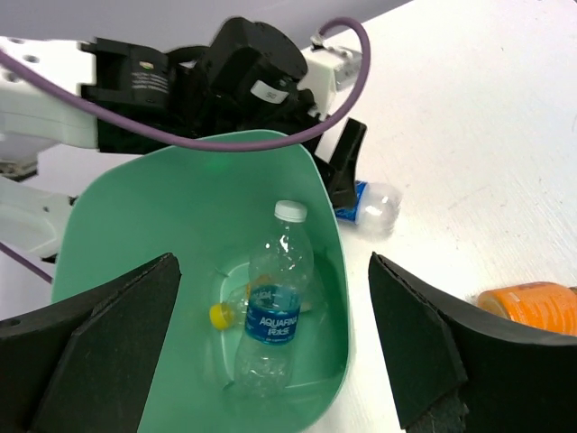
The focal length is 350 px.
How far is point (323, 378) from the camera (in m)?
0.42
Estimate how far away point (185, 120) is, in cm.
28.8
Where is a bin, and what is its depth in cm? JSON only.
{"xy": [199, 207], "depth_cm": 36.4}
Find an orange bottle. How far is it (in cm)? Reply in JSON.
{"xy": [544, 306], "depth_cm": 34.3}
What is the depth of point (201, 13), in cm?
55.7
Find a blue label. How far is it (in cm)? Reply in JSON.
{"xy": [271, 327], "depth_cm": 36.0}
